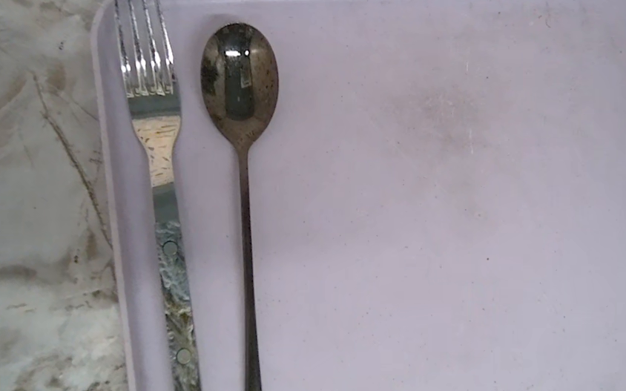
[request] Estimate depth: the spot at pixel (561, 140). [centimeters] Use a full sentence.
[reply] The image puts the spot at pixel (561, 140) at a depth of 28.8 cm.
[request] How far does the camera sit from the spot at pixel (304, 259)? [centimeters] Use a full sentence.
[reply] The spot at pixel (304, 259) appears at a camera distance of 24.7 cm.
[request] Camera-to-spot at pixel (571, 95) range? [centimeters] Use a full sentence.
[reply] Along the camera's viewing axis, the spot at pixel (571, 95) is 29.6 cm out.
